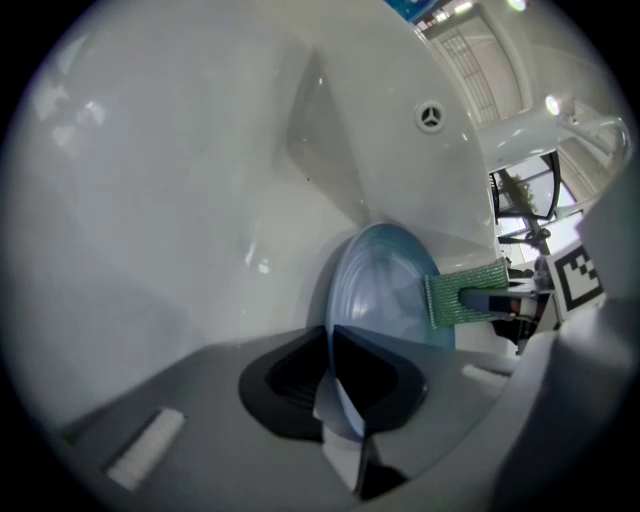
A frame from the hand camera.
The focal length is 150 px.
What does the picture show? A fisheye wrist view shows a gripper with black fingers holding a blue plate in a white sink while a green scrubber touches it.
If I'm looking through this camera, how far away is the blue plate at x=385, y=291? about 160 millimeters
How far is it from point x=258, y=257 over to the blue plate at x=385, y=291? about 137 millimeters
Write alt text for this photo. A gripper holds a blue plate in a white basin beside a green scrubber.
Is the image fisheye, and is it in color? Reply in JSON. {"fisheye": true, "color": true}
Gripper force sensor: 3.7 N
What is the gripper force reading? 3.7 N
